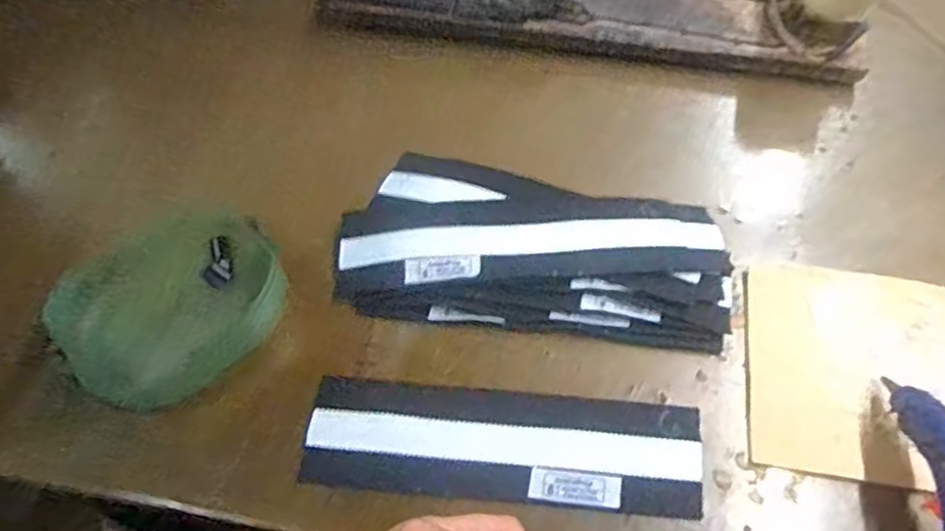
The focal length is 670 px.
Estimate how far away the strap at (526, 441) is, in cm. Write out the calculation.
Edges: (305, 433), (704, 469)
Real size ~ 27.9 cm
Size in the image = sqrt((704 - 305)**2 + (469 - 433)**2) = 401 px
Distance = focal length * real size / size in the image = 670 * 27.9 / 401 = 46.6 cm
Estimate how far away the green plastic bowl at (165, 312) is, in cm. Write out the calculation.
Edges: (66, 364), (278, 257)
Real size ~ 18.7 cm
Size in the image = sqrt((278 - 66)**2 + (364 - 257)**2) = 237 px
Distance = focal length * real size / size in the image = 670 * 18.7 / 237 = 52.9 cm
